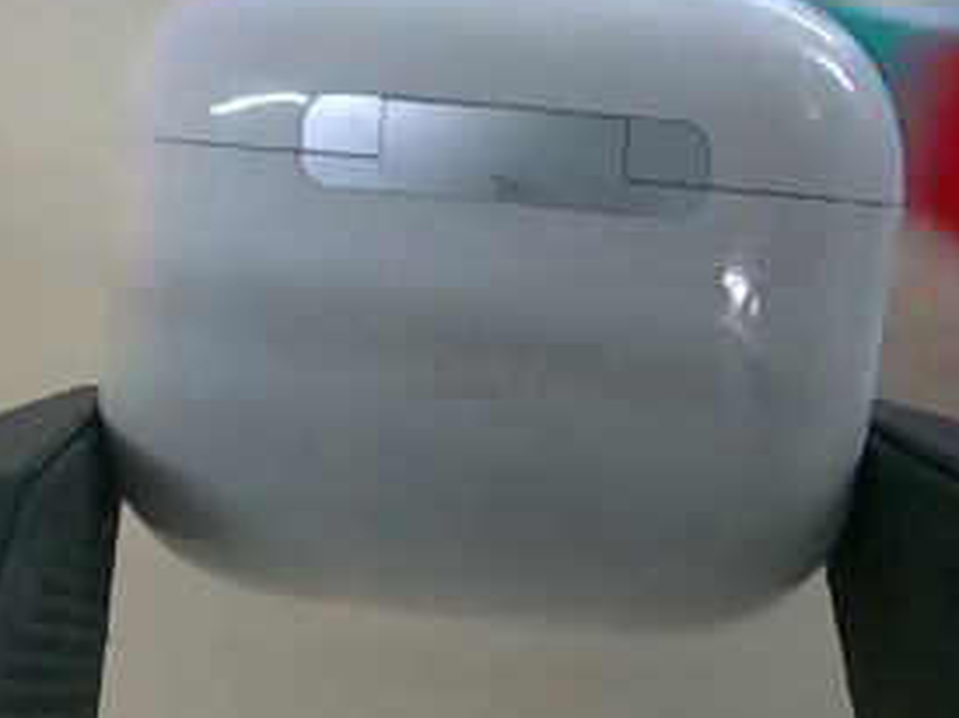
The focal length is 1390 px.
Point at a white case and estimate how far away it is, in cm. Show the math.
Pixel: (512, 264)
Opposite edges: (137, 234), (876, 333)
Size in pixels = √((876 - 137)² + (333 - 234)²) = 746 px
True size ≈ 4.7 cm
Depth = focal length × true size / size in pixels = 1390 × 4.7 / 746 = 8.8 cm
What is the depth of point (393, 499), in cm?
8.8
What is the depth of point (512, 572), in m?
0.09
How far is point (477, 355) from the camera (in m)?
0.09
